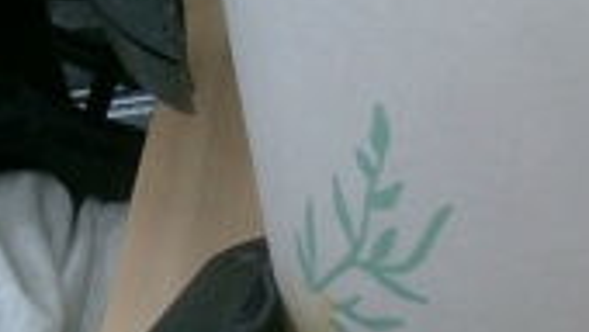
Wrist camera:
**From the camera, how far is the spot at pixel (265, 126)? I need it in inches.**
2.9 in.

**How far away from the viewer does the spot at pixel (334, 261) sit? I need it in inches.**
2.7 in.

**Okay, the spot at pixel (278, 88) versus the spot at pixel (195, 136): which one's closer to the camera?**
The spot at pixel (278, 88).

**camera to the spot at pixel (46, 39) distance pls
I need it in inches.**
13.4 in.

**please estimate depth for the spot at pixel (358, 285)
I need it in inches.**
2.7 in.

